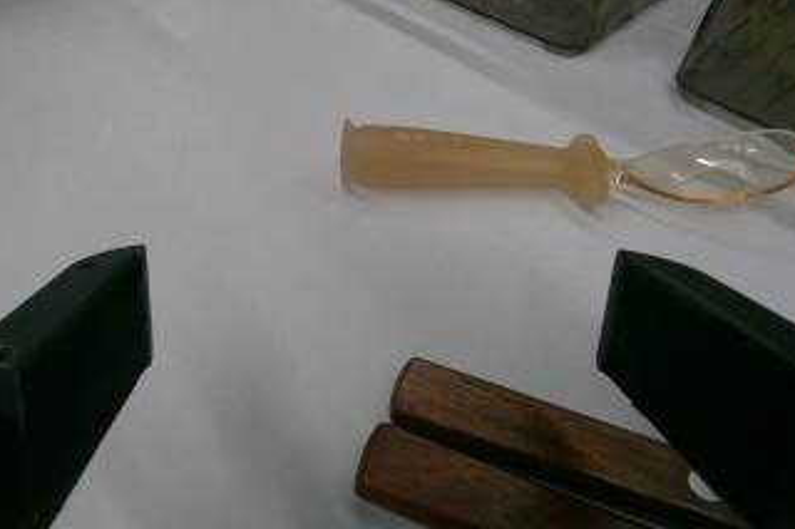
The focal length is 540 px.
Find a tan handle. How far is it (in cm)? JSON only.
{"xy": [396, 157], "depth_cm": 16.3}
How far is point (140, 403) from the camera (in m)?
0.134
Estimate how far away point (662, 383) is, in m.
0.081
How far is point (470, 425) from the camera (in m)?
0.113
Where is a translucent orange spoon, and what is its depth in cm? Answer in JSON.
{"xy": [729, 170], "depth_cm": 15.8}
